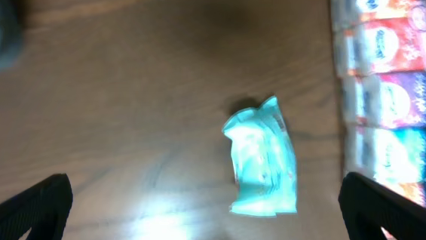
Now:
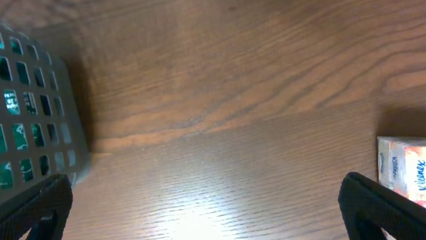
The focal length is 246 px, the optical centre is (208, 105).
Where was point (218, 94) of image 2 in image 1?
out of view
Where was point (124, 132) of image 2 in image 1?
[64, 3]
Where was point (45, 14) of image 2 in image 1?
out of view
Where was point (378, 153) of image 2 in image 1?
[332, 7]
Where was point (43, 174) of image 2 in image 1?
out of view
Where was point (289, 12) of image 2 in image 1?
out of view
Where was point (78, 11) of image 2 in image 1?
out of view
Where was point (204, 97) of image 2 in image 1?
out of view
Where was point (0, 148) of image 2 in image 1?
out of view
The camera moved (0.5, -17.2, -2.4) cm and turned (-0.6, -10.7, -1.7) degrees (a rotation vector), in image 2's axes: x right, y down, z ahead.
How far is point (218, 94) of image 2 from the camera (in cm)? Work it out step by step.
Match in image 1: out of view, so can't triangulate
Depth by eye ~ 32.6 cm
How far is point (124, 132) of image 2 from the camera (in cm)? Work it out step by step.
Match in image 1: (64, 3)
Lens distortion: small
With the camera's turn undone = (64, 3) rotated by (0.6, 10.7, 1.7) degrees = (123, 5)
Disparity in y = 5 - 132 = -127 px
Pixels from centre = 5 - 105 = -100 px
Depth = (focal length * move down - pixels from centre * move ahead) / disparity = (246 * (-17.2) - (-100) * (-2.4)) / (-127) = (-4231.2 - 240) / (-127) = -4471.2 / (-127) = 35.2 cm
